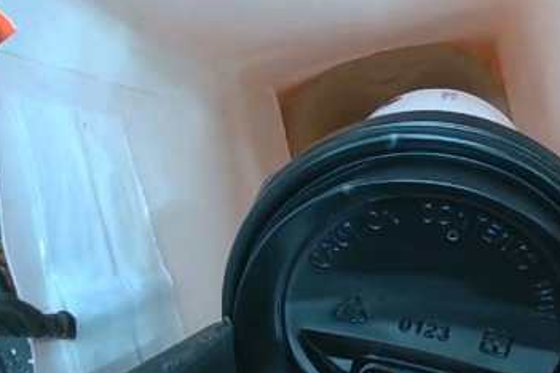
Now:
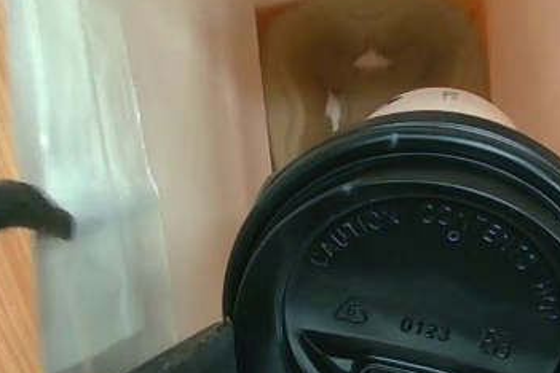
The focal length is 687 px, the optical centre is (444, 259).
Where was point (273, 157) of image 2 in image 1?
hidden
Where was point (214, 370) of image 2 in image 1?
on the gripper
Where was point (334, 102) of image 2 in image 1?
hidden
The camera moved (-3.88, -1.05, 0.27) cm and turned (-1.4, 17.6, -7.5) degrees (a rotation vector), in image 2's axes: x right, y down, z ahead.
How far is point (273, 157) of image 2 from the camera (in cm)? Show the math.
In image 1: hidden, so can't triangulate
Depth ≈ 36.6 cm
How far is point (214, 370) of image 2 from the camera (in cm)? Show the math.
In image 1: it moves with the camera, so can't triangulate
Depth ≈ 12.9 cm
